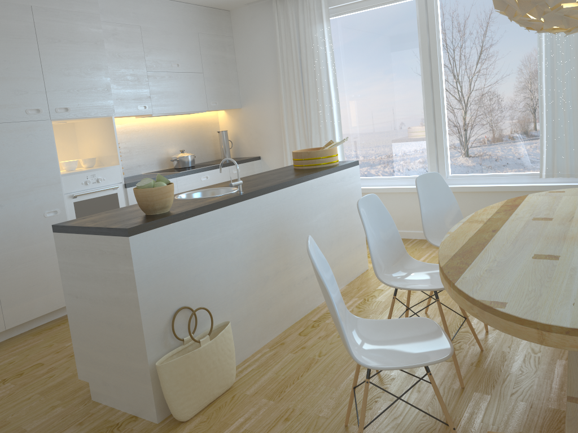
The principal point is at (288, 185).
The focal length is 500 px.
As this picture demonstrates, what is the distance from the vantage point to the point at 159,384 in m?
2.37

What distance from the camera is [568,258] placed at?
6.13 ft

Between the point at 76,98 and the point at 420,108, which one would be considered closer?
the point at 76,98

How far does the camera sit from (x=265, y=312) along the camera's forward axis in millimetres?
3082

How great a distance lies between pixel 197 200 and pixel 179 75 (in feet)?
8.97

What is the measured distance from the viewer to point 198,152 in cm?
601

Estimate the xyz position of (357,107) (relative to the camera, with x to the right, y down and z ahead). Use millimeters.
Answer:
(729, -826, 5353)

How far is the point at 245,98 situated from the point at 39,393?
402 cm

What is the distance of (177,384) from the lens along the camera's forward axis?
7.54 feet

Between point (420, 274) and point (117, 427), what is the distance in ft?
5.56

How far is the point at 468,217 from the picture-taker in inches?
106

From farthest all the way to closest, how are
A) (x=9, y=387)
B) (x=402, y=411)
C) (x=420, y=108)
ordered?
(x=420, y=108)
(x=9, y=387)
(x=402, y=411)

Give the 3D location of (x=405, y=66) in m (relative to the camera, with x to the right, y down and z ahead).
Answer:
(1.16, -1.18, 4.99)

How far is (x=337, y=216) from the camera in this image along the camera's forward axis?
3874mm

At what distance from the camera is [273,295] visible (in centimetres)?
315

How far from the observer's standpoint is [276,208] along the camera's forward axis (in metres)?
3.20

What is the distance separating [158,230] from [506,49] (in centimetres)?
360

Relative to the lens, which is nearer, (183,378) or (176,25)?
(183,378)

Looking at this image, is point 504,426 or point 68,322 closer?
point 504,426

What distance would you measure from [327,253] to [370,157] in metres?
1.92

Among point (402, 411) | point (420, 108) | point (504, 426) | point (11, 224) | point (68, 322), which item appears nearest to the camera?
point (504, 426)

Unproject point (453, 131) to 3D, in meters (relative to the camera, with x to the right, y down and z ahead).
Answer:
(1.59, -0.52, 4.84)

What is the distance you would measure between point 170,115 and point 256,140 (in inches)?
43.0
